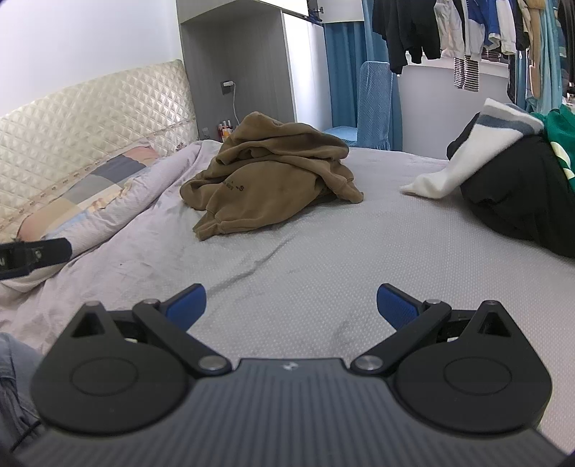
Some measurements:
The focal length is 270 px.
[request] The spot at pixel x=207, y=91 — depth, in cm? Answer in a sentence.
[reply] The distance between the lens and the spot at pixel x=207, y=91 is 161.7 cm.
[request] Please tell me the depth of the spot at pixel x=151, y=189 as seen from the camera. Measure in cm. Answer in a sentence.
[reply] The range from the camera to the spot at pixel x=151, y=189 is 79.6 cm.
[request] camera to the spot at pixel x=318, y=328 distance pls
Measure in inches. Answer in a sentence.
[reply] From the lens, the spot at pixel x=318, y=328 is about 12.8 in away.
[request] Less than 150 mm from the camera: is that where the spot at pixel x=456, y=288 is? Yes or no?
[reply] no
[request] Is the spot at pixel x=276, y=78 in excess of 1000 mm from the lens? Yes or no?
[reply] yes
